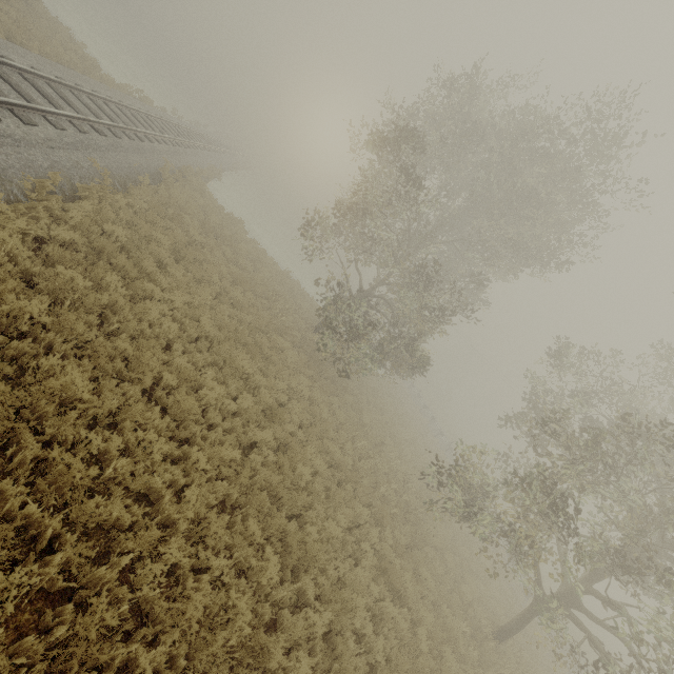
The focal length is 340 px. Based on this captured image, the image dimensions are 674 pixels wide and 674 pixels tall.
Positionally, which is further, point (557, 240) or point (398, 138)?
point (557, 240)

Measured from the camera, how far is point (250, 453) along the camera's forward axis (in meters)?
8.58

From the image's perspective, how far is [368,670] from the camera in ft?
22.8

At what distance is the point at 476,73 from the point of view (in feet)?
52.0

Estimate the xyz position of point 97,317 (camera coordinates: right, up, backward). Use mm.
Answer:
(-4821, 392, -6781)

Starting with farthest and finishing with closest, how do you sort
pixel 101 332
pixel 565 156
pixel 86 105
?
1. pixel 565 156
2. pixel 86 105
3. pixel 101 332

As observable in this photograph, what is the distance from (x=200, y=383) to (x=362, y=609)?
639 cm

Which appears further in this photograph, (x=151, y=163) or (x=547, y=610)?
(x=151, y=163)

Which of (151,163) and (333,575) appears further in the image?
(151,163)

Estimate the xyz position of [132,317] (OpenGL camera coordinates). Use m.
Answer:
(-4.72, 0.45, -7.77)

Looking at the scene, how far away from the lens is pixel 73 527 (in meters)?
4.58

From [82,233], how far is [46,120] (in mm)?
4549

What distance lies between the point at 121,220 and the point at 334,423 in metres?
10.4

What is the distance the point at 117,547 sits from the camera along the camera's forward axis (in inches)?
189

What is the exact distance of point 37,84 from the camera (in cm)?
1070

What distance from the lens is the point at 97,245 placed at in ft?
27.3

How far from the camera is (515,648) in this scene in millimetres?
13523

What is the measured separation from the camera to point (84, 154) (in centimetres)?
1074

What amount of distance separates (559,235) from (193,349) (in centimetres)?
1687

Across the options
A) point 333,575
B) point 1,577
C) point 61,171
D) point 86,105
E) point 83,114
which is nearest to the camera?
point 1,577

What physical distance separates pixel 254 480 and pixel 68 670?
4.25 metres

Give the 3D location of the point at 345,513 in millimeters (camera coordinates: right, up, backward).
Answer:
(261, -5136, -9812)
